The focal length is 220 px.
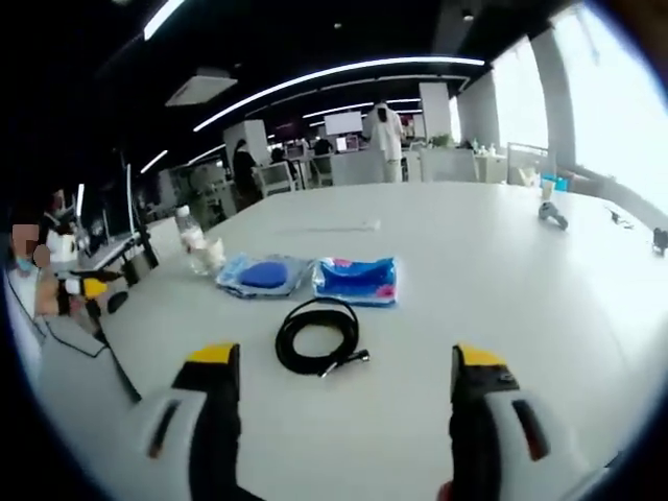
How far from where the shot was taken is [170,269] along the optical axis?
1.769 feet

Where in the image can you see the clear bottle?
[188, 232]

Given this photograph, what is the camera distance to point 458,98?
396.3 cm

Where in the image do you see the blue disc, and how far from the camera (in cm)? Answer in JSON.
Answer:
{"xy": [263, 277], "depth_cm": 40.1}

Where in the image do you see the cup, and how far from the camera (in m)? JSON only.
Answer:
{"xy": [209, 254], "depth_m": 0.412}

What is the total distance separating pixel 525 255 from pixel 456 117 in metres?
5.76

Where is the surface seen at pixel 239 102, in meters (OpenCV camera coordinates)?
(-2.134, -3.100, 3.431)

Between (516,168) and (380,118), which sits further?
(380,118)

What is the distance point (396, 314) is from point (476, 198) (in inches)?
25.36

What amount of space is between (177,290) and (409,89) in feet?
20.14

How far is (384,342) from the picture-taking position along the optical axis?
0.24 metres

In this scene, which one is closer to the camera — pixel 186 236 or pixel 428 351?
pixel 428 351

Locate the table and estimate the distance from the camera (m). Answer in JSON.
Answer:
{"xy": [502, 271], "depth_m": 0.307}

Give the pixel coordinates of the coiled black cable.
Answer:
(317, 335)

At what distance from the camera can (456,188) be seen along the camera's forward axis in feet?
2.71

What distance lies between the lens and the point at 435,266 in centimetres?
36.3

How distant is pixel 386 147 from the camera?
233.9 centimetres

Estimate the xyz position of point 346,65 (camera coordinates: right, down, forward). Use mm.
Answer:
(76, -3282, 2828)

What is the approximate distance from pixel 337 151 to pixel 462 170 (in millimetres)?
2298

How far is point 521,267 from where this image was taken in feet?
0.99

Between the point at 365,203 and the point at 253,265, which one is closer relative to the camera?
the point at 253,265

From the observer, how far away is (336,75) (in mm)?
3601
